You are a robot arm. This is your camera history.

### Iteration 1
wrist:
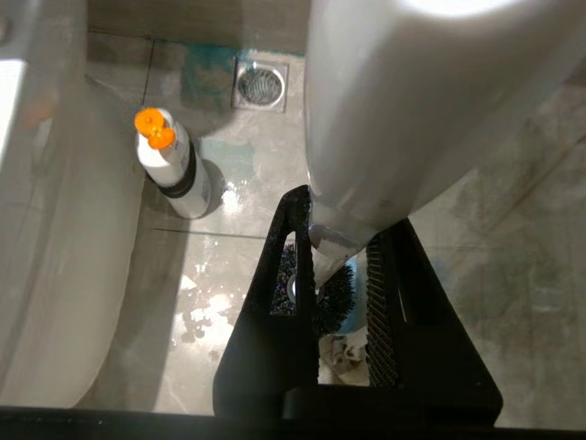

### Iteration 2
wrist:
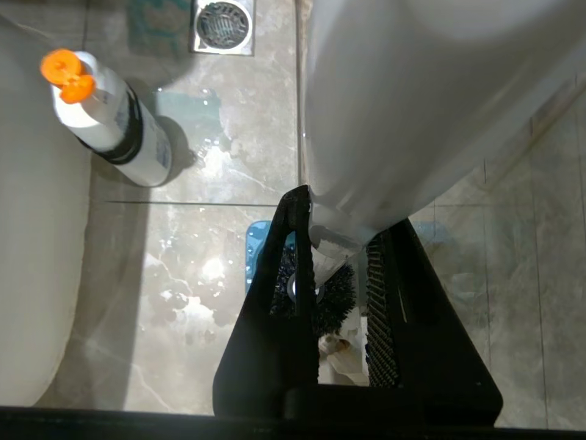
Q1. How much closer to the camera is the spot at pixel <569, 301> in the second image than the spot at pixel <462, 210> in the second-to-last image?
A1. 9.9 cm

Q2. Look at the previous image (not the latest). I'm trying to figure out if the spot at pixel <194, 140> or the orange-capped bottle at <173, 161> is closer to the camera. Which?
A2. the orange-capped bottle at <173, 161>

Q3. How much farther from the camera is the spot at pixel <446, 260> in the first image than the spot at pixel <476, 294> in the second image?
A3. 9.2 cm

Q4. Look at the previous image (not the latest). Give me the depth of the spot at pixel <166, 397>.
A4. 60.6 cm

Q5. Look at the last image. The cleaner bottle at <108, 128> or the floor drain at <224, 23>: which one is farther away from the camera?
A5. the floor drain

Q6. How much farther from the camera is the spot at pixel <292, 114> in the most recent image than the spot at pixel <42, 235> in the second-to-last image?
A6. 28.1 cm

